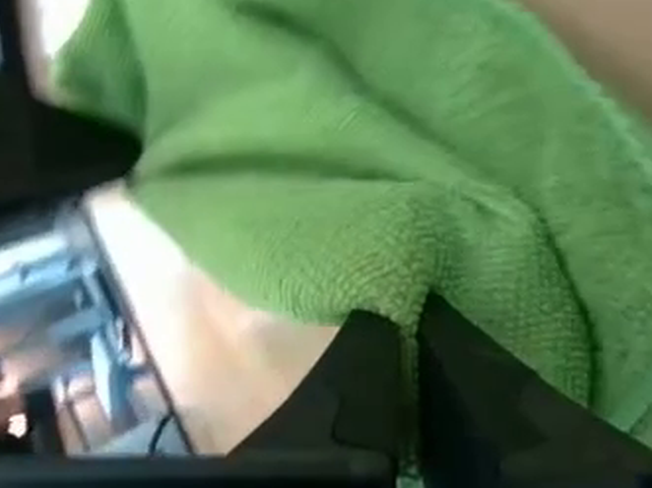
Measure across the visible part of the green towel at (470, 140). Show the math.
True size ≈ 4.9 cm
Opposite edges: (371, 309), (540, 23)
Size in the image = √((540 - 371)² + (309 - 23)²) = 332 px
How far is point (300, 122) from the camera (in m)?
0.123
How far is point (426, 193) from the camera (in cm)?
10.0
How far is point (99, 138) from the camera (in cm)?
18.8
